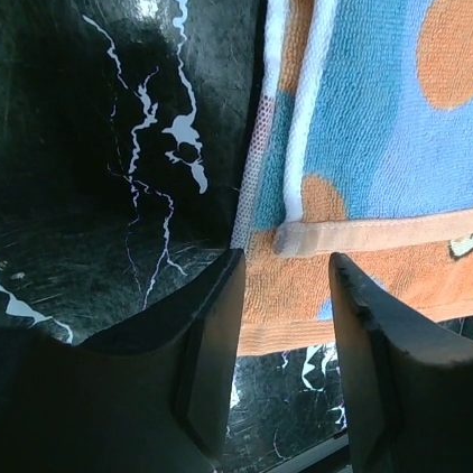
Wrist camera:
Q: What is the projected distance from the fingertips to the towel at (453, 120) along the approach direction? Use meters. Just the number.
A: 0.054
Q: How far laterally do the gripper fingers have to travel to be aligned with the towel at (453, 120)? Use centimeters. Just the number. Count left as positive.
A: -6.4
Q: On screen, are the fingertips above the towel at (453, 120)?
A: no
